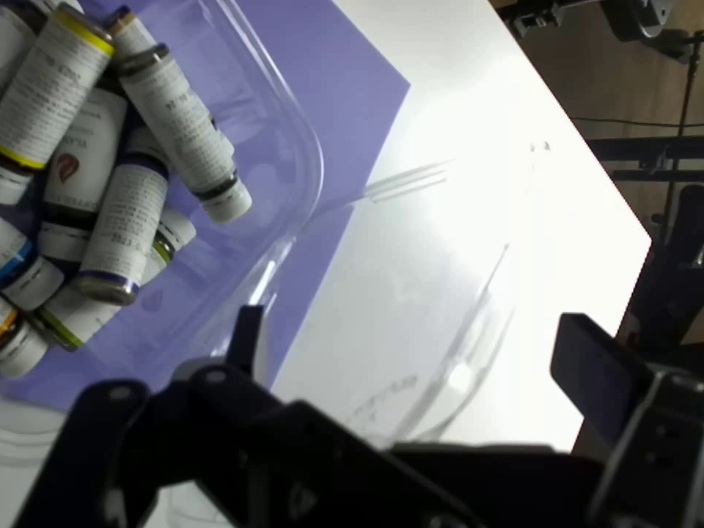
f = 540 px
Between the surface at 694,213 and the surface at 81,400, the more distant from the lens is the surface at 694,213.
The distance between the lens and the surface at 446,232 is 405 mm.
The segment joining the surface at 353,119 and the surface at 450,278 has a length of 150 mm.
